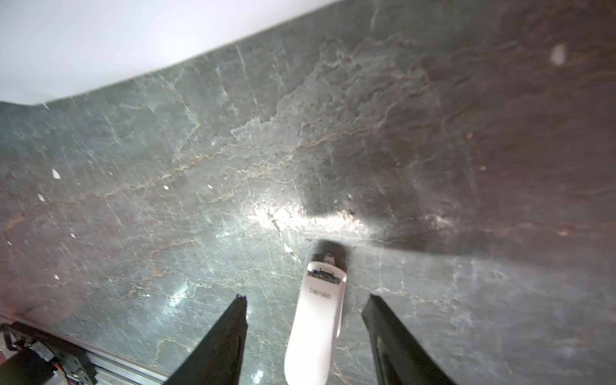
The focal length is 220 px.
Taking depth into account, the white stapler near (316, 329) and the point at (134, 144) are 160 millimetres apart.
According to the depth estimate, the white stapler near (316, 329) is 113 millimetres from the camera.
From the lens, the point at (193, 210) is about 152 millimetres away.
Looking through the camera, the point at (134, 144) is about 148 millimetres away.
